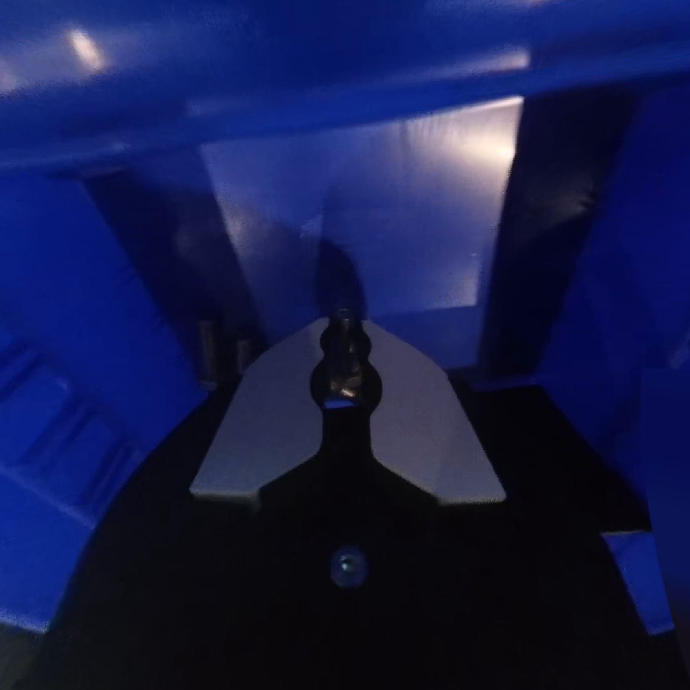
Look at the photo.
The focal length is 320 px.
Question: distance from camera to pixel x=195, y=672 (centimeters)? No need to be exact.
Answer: 4 cm

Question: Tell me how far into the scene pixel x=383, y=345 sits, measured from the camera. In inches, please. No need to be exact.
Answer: 4 in

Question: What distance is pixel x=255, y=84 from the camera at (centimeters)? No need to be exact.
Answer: 7 cm

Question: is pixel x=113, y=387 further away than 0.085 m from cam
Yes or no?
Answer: yes

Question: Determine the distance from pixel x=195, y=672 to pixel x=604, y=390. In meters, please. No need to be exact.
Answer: 0.16 m

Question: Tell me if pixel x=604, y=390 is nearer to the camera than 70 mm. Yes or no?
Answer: no

